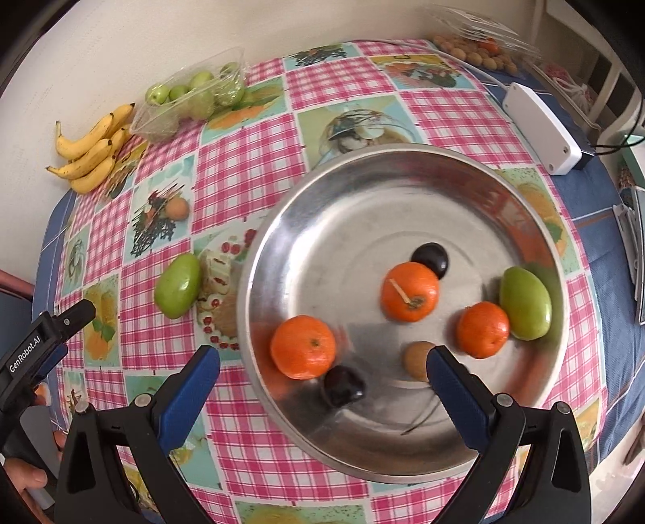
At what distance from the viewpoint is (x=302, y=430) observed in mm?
130

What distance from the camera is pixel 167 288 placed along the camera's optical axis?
170mm

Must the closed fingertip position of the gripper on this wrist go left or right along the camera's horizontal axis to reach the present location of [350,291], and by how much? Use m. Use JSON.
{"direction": "right", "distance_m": 0.020}

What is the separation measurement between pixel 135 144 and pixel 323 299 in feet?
1.51

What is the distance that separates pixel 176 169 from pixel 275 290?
0.730 feet

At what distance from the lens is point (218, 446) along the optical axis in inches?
6.34

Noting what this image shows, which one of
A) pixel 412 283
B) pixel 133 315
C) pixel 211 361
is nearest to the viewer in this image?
pixel 211 361

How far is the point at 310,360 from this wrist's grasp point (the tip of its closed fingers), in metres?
0.02

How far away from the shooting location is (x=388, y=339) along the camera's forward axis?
0.16 meters

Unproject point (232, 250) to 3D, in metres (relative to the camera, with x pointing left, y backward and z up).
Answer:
(0.077, -0.204, 0.023)

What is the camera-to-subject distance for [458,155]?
15.1cm

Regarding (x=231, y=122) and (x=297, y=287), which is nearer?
(x=297, y=287)

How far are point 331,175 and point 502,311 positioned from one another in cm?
15.0

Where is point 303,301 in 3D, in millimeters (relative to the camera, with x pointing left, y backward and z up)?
(13, -180, -18)

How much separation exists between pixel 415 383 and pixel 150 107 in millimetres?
493

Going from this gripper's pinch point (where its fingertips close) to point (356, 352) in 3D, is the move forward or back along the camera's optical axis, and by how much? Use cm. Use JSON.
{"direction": "forward", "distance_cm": 3.6}

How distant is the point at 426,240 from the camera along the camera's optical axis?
175 mm

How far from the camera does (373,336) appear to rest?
166 mm

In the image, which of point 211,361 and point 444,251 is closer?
point 211,361

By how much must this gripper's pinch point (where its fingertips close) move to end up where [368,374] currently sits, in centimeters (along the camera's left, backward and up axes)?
(-3.1, -3.0, -3.1)

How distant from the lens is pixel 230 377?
0.580 feet

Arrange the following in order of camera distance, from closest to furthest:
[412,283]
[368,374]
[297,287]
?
[412,283] → [368,374] → [297,287]

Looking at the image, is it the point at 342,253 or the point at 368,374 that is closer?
the point at 368,374

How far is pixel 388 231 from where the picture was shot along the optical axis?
18.1 cm

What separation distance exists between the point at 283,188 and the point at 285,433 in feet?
0.63

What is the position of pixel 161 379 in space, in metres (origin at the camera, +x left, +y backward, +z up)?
(0.155, -0.187, -0.098)

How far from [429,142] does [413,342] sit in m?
0.18
